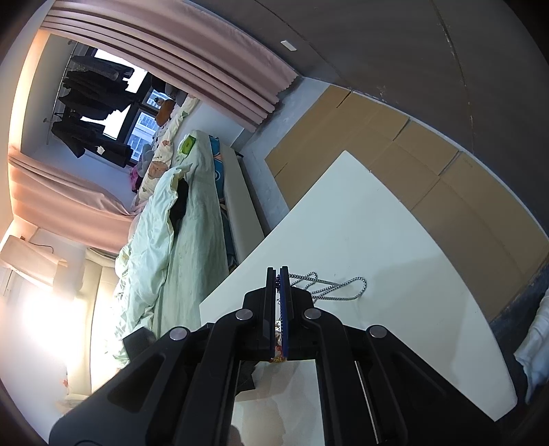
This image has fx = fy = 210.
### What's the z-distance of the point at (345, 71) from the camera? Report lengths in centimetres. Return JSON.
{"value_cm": 78.7}

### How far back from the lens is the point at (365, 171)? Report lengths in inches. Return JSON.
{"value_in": 9.4}

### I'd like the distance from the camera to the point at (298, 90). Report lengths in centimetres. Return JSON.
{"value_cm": 141.8}

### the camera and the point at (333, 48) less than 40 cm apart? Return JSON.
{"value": false}

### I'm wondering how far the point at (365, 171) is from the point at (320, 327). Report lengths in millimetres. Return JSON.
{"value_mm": 215}

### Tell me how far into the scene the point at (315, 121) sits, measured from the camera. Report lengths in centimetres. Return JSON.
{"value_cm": 112.1}

